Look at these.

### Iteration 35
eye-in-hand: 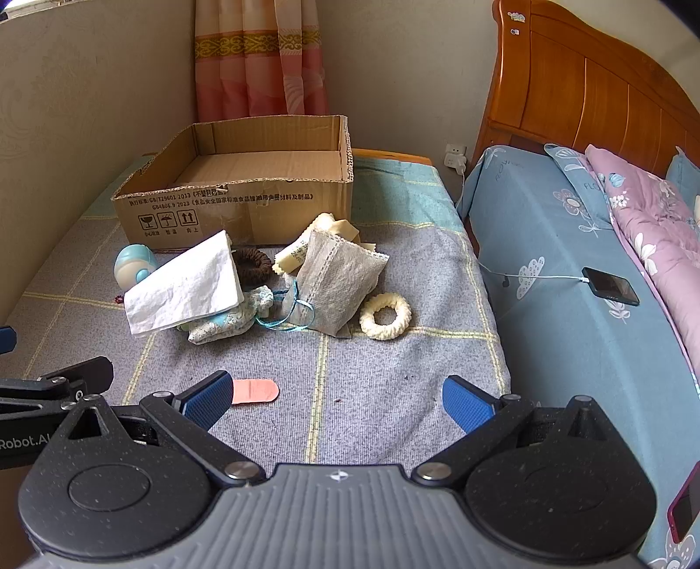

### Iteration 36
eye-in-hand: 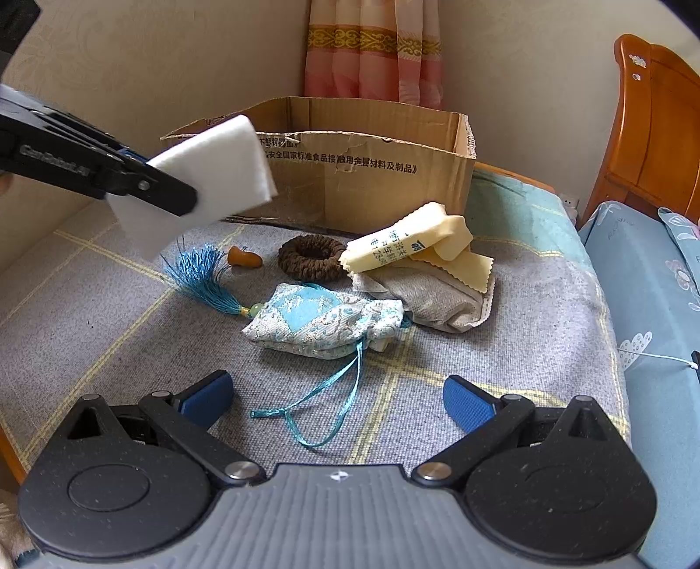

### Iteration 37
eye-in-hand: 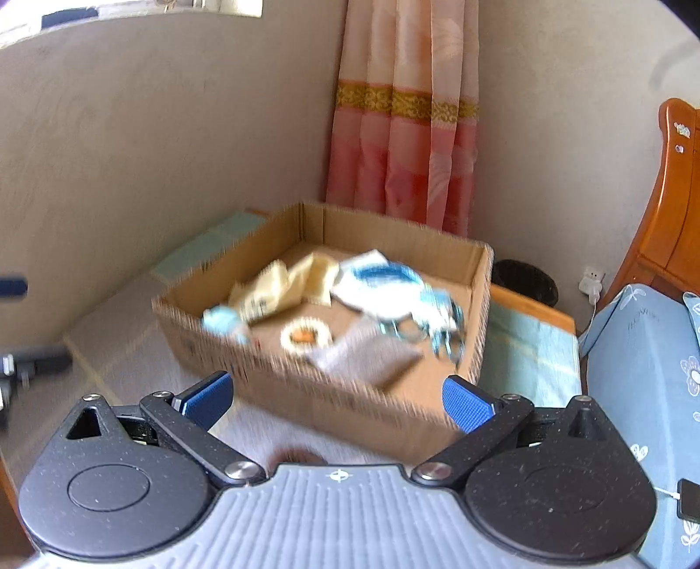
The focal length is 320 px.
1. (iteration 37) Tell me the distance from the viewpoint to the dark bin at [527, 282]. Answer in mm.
1017 mm
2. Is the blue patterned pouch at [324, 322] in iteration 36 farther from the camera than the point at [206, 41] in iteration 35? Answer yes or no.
No
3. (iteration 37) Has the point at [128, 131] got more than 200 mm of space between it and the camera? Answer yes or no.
Yes
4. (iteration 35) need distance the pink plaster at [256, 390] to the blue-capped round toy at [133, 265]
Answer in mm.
168 mm
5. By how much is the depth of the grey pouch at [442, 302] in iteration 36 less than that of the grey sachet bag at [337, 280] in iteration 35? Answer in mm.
84 mm
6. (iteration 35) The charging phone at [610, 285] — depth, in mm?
502 mm
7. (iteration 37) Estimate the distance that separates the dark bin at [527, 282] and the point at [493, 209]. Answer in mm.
284 mm
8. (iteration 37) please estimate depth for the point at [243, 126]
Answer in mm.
484 mm
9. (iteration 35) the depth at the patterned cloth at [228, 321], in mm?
245 mm
